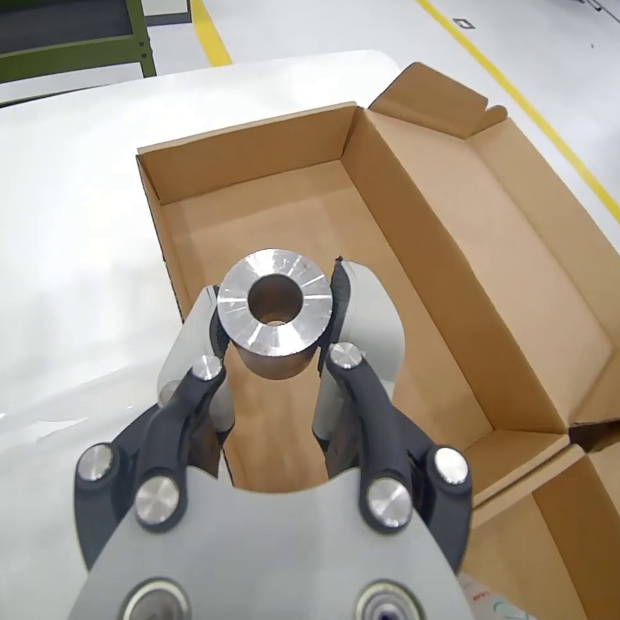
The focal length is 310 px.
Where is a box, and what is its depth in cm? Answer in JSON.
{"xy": [532, 334], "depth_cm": 22.1}
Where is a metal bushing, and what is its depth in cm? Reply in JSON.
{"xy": [273, 336], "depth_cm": 10.3}
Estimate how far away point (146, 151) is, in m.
0.246
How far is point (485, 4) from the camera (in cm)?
180.2
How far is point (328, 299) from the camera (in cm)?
10.9
